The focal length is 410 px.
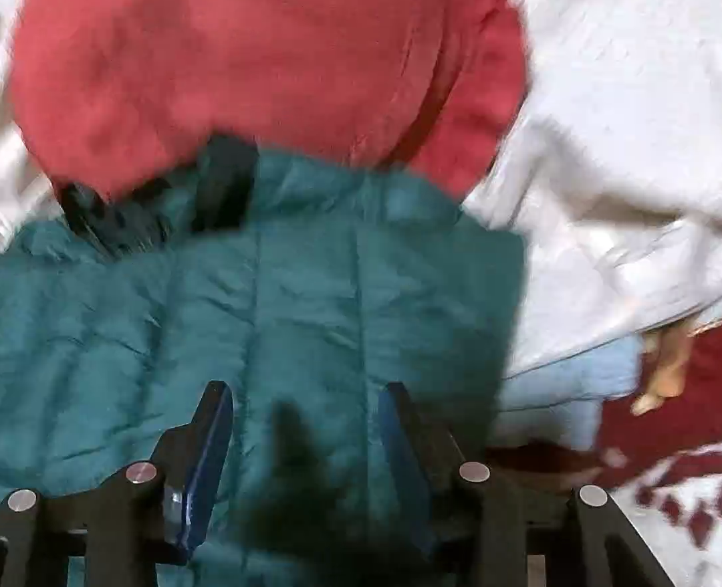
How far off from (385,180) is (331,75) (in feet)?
0.238

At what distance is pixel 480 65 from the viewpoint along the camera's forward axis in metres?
0.236

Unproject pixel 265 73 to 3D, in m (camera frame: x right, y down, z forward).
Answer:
(-0.053, -0.132, 0.218)

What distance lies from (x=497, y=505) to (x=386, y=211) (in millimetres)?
195

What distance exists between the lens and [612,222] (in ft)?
0.822

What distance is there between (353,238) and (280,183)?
0.056 metres

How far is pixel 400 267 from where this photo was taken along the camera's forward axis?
0.739 feet

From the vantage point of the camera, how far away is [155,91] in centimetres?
22.1

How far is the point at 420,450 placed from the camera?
0.087 m

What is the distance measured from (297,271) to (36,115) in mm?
268

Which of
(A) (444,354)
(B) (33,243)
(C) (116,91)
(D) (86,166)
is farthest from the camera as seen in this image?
(B) (33,243)

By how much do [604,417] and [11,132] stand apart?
0.633 metres

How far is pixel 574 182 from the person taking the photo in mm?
245

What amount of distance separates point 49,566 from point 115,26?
0.295 metres

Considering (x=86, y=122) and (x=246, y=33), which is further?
(x=86, y=122)

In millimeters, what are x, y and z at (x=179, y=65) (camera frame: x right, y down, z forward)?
(-109, -144, 212)

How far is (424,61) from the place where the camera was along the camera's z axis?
0.223 meters

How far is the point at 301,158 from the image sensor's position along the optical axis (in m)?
0.239

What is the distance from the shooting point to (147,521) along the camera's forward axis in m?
0.062

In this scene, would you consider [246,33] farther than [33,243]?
No

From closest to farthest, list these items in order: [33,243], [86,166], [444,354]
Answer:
[444,354] → [86,166] → [33,243]

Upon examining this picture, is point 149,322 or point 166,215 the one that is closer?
point 149,322

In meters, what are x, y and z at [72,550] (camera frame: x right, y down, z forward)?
(-0.055, 0.053, 0.056)
